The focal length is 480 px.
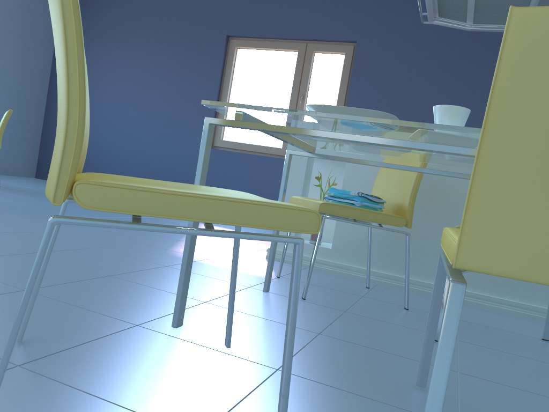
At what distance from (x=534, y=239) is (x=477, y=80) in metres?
4.15

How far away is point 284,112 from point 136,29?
17.2 ft

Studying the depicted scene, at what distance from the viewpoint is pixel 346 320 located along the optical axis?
161 cm

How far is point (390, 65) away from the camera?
15.2ft

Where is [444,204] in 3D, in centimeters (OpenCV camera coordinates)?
(84, -1, 235)

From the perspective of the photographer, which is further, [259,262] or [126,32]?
[126,32]

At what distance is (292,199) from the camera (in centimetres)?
212

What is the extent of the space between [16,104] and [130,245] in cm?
444

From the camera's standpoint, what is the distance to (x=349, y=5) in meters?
4.78

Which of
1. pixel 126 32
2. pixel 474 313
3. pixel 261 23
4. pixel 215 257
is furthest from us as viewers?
pixel 126 32

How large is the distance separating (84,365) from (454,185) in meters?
1.93

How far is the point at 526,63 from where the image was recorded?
641 mm

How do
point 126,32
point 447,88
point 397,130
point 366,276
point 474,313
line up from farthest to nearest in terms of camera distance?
point 126,32 > point 447,88 > point 366,276 > point 474,313 > point 397,130

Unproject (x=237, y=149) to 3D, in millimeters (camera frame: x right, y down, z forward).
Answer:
(-405, -624, 5245)

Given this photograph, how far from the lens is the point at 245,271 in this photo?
2199mm

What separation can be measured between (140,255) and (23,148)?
4.72 metres

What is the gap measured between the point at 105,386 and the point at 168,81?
508 centimetres

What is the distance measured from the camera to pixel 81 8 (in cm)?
602

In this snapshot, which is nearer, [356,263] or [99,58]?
[356,263]

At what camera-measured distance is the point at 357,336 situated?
1.44 metres

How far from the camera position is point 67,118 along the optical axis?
0.66m

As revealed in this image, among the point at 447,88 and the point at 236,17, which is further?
the point at 236,17

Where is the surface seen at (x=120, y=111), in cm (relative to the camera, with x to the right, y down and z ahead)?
(-187, -115, 576)
